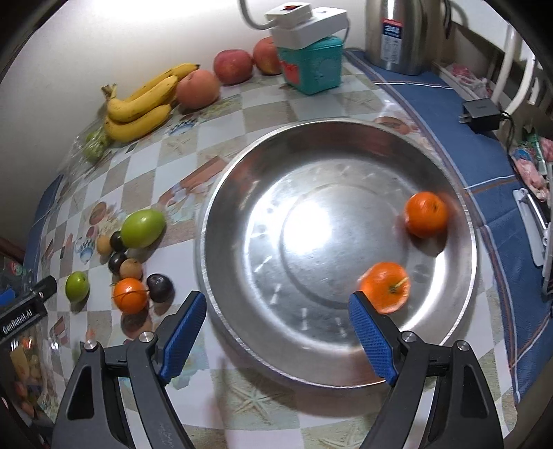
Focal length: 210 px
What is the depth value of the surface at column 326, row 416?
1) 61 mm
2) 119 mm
2)
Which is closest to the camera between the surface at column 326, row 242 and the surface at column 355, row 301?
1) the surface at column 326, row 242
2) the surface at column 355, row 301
2)
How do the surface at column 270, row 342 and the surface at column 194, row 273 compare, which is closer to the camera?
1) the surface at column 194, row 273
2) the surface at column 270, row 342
2)
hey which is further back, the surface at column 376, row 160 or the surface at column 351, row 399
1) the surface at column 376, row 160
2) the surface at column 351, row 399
1)
